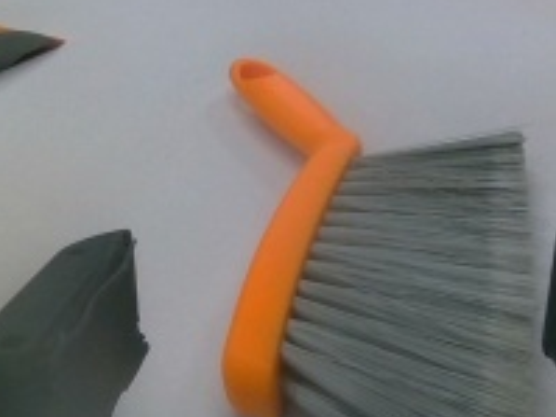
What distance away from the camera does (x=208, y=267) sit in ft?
0.664

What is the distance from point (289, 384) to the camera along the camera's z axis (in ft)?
0.497

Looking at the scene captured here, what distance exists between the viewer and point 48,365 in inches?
2.58

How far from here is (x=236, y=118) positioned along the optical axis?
0.287 m

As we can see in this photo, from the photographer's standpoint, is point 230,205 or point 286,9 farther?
point 286,9

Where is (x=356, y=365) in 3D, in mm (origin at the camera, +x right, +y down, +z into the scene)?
(20, 39, 151)

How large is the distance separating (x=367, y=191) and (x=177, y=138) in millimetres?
109

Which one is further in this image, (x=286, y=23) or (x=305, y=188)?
(x=286, y=23)

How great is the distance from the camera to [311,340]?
6.14 inches

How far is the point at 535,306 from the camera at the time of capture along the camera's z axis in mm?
164

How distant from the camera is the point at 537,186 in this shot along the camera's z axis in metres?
0.216

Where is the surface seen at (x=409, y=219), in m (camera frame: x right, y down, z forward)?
(0.041, 0.004, 0.190)

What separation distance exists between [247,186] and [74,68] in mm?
186

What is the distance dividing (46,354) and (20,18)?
0.465 meters

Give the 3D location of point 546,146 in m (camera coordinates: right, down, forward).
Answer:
(0.105, -0.024, 0.236)

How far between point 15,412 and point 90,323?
1.4 cm

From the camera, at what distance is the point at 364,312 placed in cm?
16.3

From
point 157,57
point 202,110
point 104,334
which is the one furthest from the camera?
point 157,57

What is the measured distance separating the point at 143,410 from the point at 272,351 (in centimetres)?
4.0

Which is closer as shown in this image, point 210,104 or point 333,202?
point 333,202

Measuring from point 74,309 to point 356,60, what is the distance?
272 mm

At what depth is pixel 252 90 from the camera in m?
0.274

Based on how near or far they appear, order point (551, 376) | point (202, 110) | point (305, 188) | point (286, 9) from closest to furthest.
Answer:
point (551, 376), point (305, 188), point (202, 110), point (286, 9)
